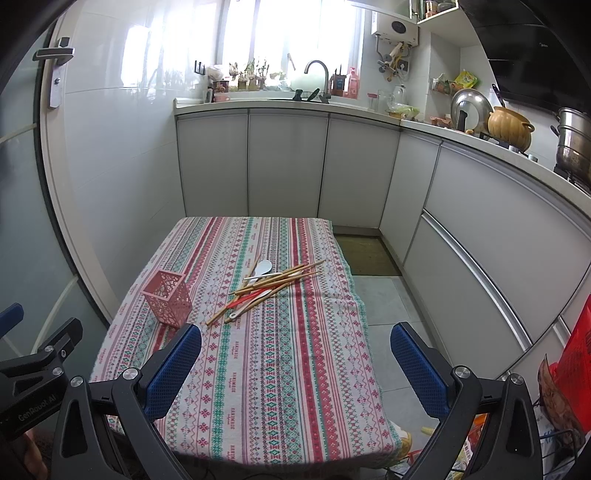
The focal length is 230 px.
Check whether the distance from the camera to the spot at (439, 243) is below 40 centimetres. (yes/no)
No.
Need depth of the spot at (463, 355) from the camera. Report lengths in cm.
56.3 centimetres.
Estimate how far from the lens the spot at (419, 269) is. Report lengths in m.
0.919 metres.
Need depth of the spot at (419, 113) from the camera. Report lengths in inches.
44.3 inches.
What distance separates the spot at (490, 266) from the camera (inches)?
19.3 inches.
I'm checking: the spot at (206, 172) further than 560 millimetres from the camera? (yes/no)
Yes.
